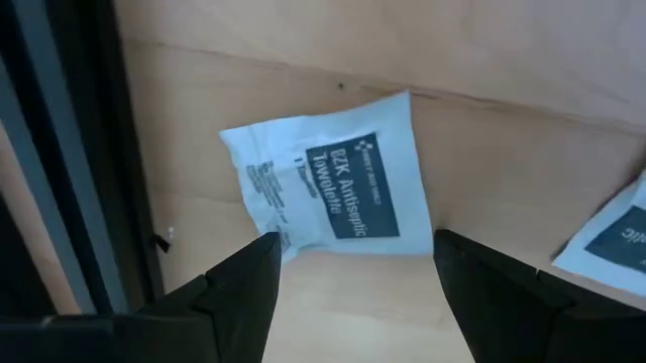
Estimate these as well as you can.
1. how far away is the surface at (351,241) from the camera in this shot
Report lengths in metres. No need to be exact.
About 0.11m.
2. At what distance from the camera does the surface at (62,130) appear? Report lengths in metres. No need to be exact.
About 0.08m.
3. hey which is further back, the surface at (334,289) or the surface at (180,92)
The surface at (334,289).
4. how far away is the surface at (6,179) from the camera in this shot
Report lengths in metres. No need to be exact.
About 0.11m.
5. Which one is more in the foreground, the surface at (378,262) or the surface at (127,66)?
The surface at (127,66).
